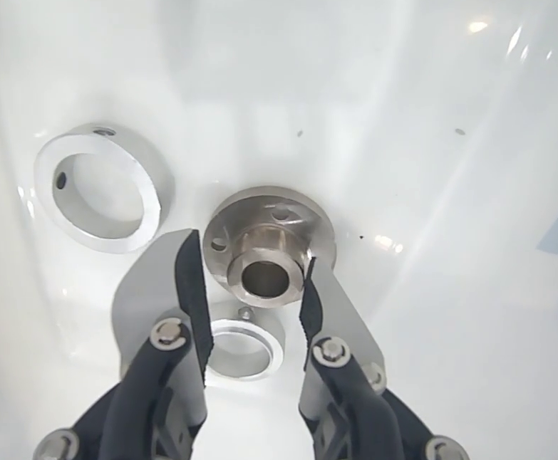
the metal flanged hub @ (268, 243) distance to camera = 0.13 m
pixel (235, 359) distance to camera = 0.18 m
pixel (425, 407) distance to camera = 0.21 m
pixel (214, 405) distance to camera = 0.22 m
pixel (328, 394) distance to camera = 0.08 m
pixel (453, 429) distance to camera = 0.22 m
